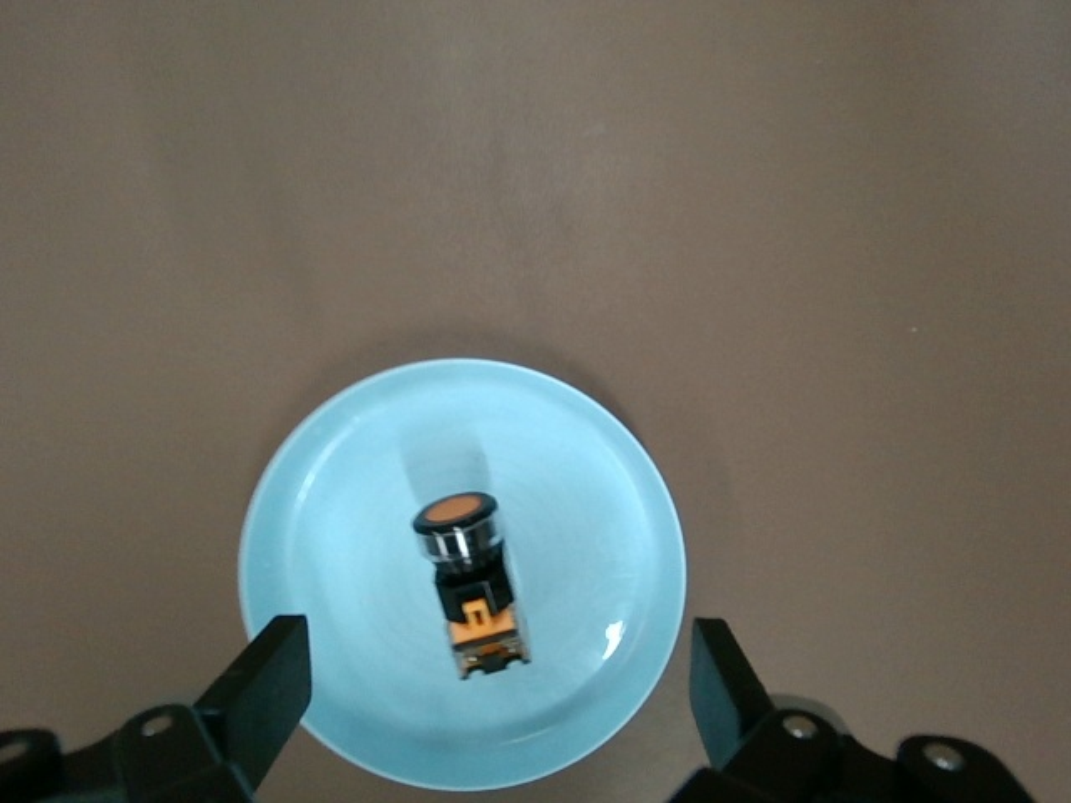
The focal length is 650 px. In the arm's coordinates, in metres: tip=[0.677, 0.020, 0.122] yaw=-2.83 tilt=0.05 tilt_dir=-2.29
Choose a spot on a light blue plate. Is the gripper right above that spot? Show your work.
Light blue plate: pixel (335, 536)
Where the gripper would land: (504, 550)
Offset right in the image ≈ -0.073 m
Offset up in the image ≈ 0.001 m
Image right, in the arm's axes = (cos(yaw), sin(yaw)) = (cos(-2.83), sin(-2.83)) = (-0.952, -0.307)
Image up, in the arm's axes = (-sin(yaw), cos(yaw)) = (0.307, -0.952)
Move = offset right × image right + offset up × image up = -0.073 × (-0.952, -0.307) + 0.001 × (0.307, -0.952) = (0.070, 0.021) m
Goal = tip + move = (0.677, 0.020) + (0.070, 0.021) = (0.747, 0.041) m
Length of the move = √(0.070² + 0.021²) = 0.073 m
Lined up (within 0.02 m)? 0.073 ≥ 0.02, so no
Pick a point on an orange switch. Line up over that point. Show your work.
Orange switch: pixel (466, 577)
Where the gripper would land: (504, 550)
Offset right in the image ≈ -0.015 m
Offset up in the image ≈ -0.009 m
Image right, in the arm's axes = (cos(yaw), sin(yaw)) = (cos(-2.83), sin(-2.83)) = (-0.952, -0.307)
Image up, in the arm's axes = (-sin(yaw), cos(yaw)) = (0.307, -0.952)
Move = offset right × image right + offset up × image up = -0.015 × (-0.952, -0.307) + (-0.009) × (0.307, -0.952) = (0.012, 0.013) m
Goal = tip + move = (0.677, 0.020) + (0.012, 0.013) = (0.689, 0.033) m
Length of the move = √(0.012² + 0.013²) = 0.018 m
Lined up before the move (within 0.02 m)? 0.018 < 0.02, so yes
